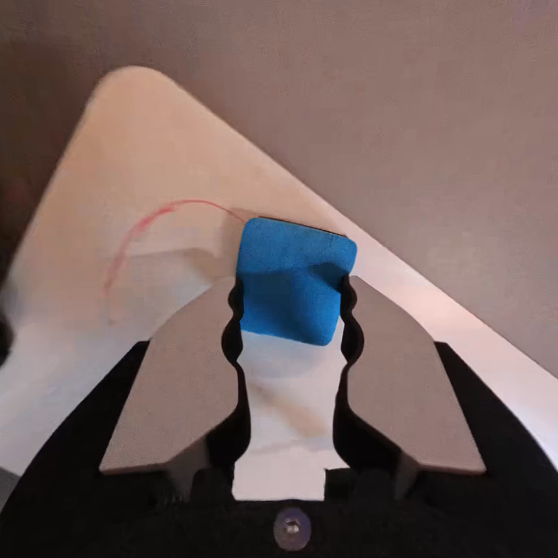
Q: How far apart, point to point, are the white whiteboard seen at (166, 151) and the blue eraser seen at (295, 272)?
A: approx 8.0 cm
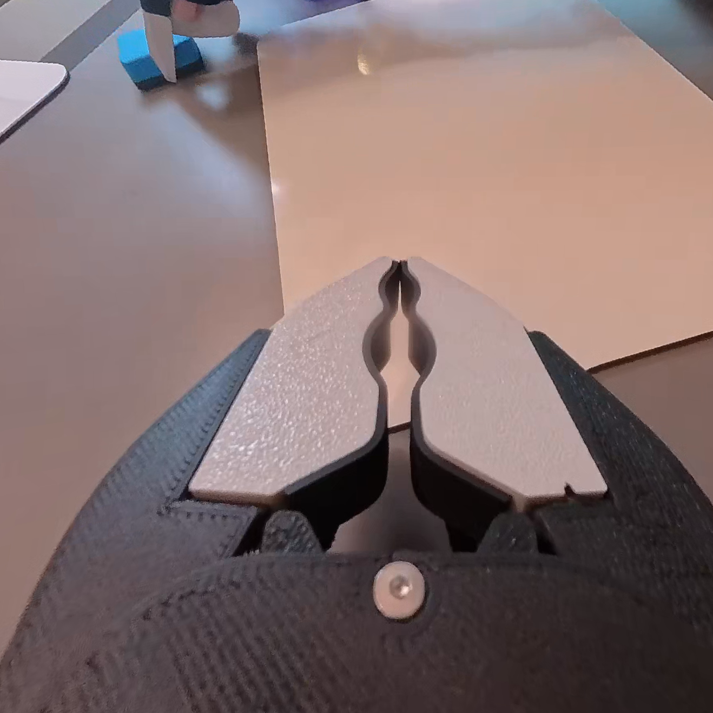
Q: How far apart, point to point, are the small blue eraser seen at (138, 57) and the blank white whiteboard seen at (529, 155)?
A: approx 27.6 cm
